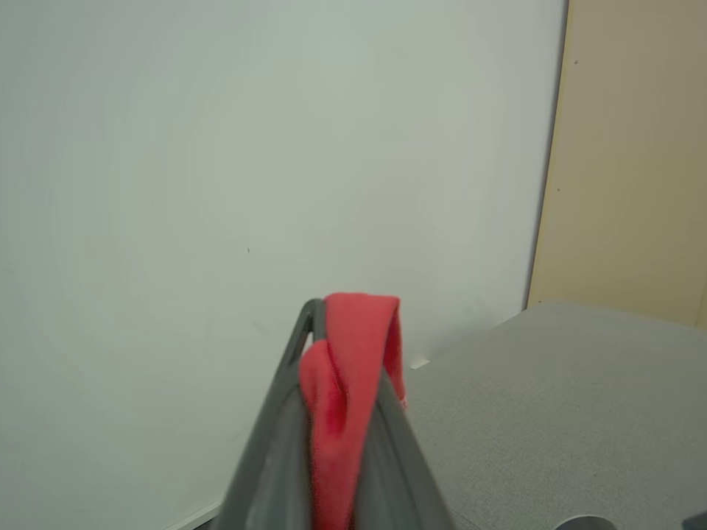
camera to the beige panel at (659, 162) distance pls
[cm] Approximately 104.9 cm.
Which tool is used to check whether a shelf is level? A spirit level
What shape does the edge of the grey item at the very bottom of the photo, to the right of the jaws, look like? Rounded, like a circle
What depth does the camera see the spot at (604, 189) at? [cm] Approximately 119.3 cm.
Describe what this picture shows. A grey gripper holds a folded red cloth in front of a grey speckled surface, with a white wall behind and a beige panel on the right.
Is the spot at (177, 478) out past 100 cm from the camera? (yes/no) No.
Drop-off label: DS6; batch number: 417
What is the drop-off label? The drop-off label is DS6.
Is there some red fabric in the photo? Yes, there is a piece of red fabric in the photo.
